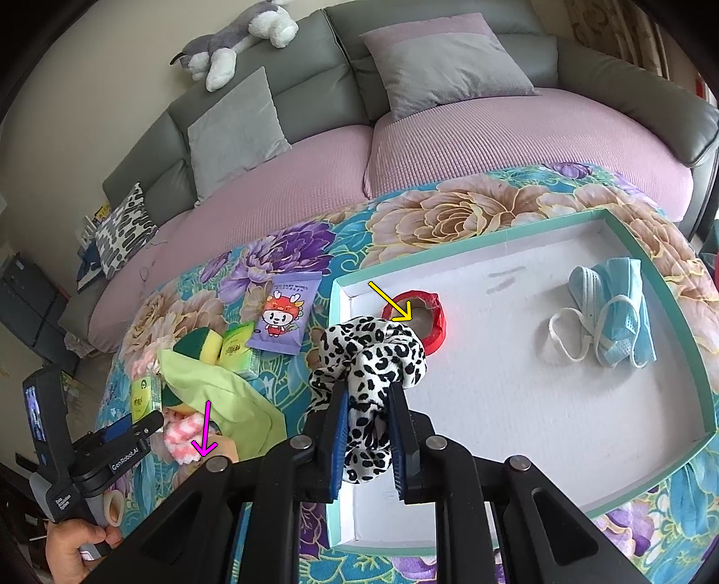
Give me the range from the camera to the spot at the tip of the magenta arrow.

approximately 0.214 meters

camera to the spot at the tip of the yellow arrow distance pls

approximately 0.237 meters

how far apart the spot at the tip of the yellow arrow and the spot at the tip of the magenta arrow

approximately 0.239 meters

